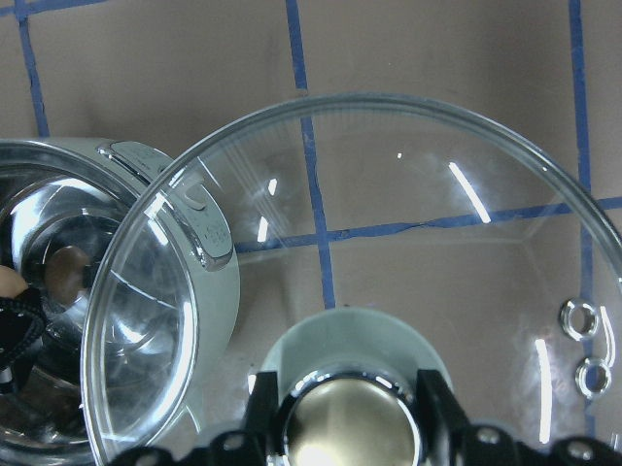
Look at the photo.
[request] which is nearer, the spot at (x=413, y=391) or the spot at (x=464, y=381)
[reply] spot at (x=413, y=391)
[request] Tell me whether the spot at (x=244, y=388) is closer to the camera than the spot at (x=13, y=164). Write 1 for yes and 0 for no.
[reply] 0
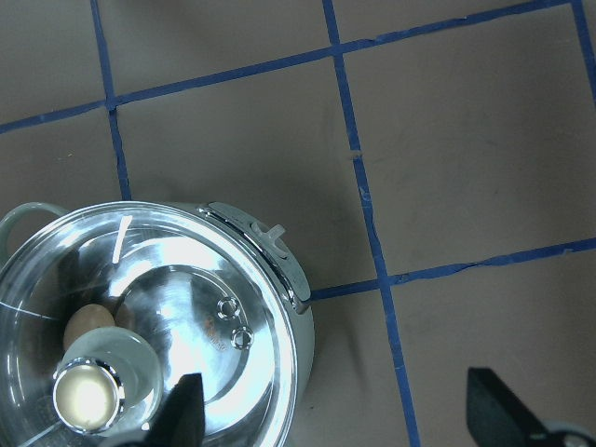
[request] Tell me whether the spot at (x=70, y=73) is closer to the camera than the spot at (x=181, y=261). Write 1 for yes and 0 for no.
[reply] 0
